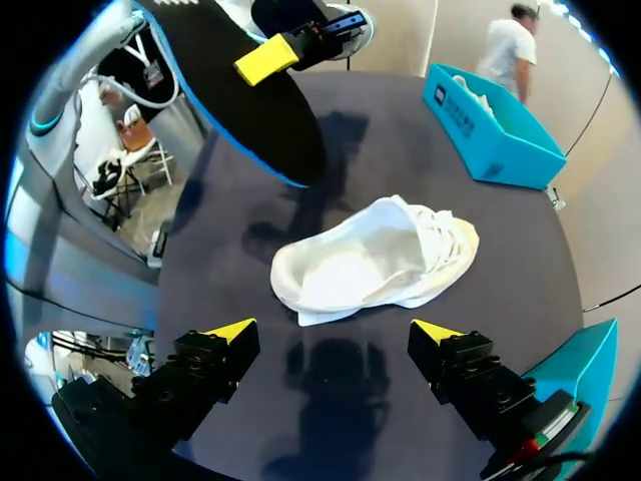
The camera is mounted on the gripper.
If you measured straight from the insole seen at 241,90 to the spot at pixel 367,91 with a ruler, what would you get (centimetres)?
59.5 centimetres
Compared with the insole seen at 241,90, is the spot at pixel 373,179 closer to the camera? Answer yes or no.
no
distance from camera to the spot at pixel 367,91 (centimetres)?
51.4 centimetres
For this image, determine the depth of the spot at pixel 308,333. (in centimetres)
26.4 centimetres
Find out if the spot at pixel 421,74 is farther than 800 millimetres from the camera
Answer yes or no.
yes
